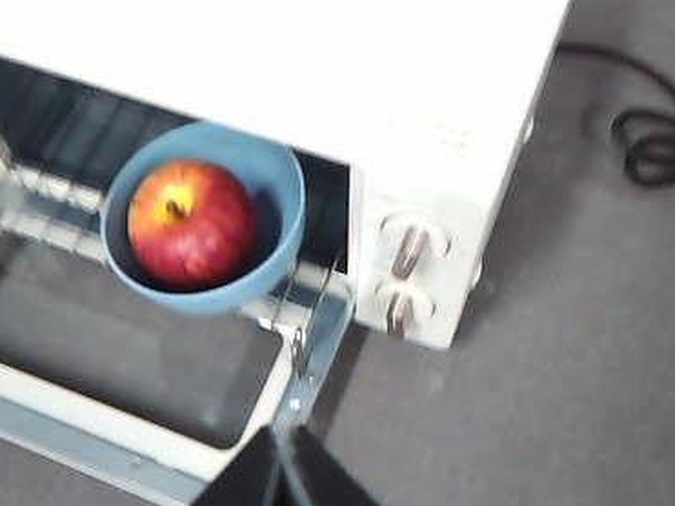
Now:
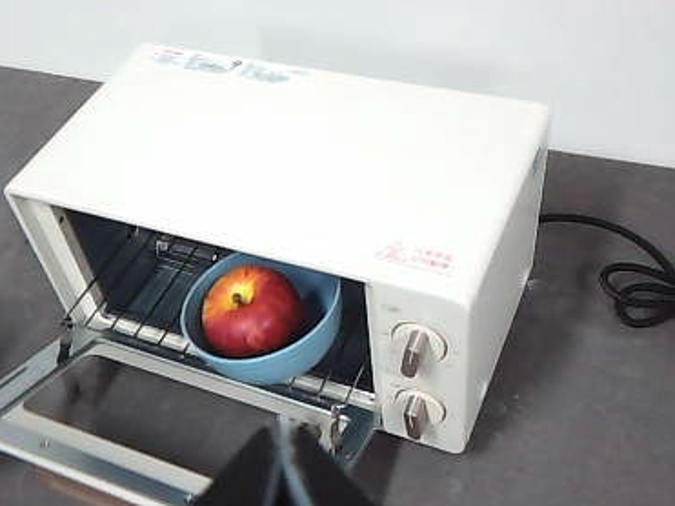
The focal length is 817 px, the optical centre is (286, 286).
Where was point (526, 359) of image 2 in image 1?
[519, 226]
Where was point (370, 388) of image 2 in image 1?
[343, 272]
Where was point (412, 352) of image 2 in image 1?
[408, 255]
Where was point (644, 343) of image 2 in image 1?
[654, 207]
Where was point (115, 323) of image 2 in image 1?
[24, 179]
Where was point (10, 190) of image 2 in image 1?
out of view
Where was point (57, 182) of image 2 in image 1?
out of view
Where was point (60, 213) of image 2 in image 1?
out of view
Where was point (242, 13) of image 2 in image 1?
out of view
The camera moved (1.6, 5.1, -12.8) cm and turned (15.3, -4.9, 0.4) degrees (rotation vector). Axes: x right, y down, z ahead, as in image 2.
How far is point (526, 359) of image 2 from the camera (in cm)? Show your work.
Same point in image 1: (519, 226)
Lens distortion: small
Corrected for the turn = (519, 226) rotated by (-15.3, 4.9, -0.4) degrees = (602, 446)
Disparity in y = 446 - 359 = 87 px
Pixels from centre = 446 - 286 = 160 px
Depth = (focal length * move down - pixels from centre * move ahead) / disparity = (817 * 5.1 - 160 * (-12.8)) / 87 = (4166.7 - (-2048)) / 87 = 6214.7 / 87 = 71.4 cm
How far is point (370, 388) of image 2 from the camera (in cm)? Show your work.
Same point in image 1: (343, 272)
Lens distortion: small
Corrected for the turn = (343, 272) rotated by (-15.3, 4.9, -0.4) degrees = (418, 495)
Disparity in y = 495 - 388 = 107 px
Pixels from centre = 495 - 286 = 209 px
Depth = (focal length * move down - pixels from centre * move ahead) / disparity = (817 * 5.1 - 209 * (-12.8)) / 107 = (4166.7 - (-2675.2)) / 107 = 6841.9 / 107 = 63.9 cm
